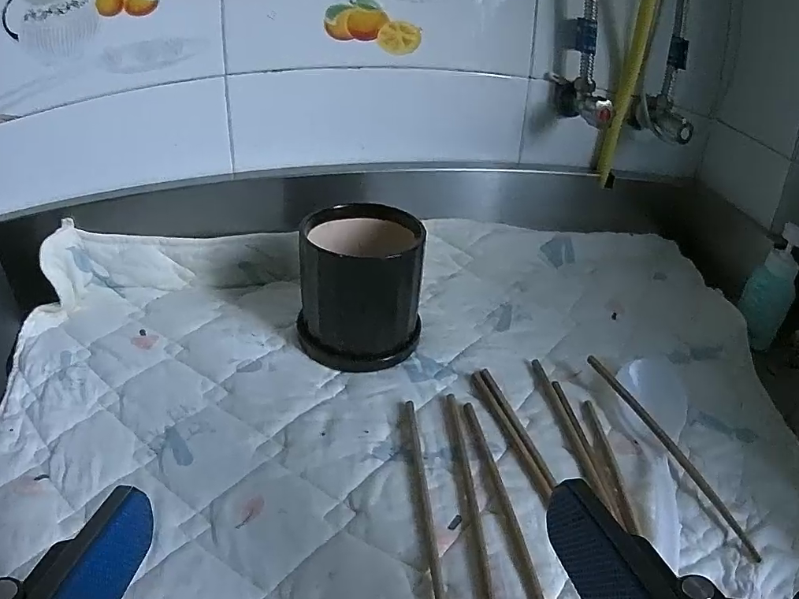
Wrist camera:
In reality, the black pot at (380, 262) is 97 millimetres wide.
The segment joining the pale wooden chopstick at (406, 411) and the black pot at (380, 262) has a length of 118 millimetres.
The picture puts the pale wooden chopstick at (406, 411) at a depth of 380 millimetres.
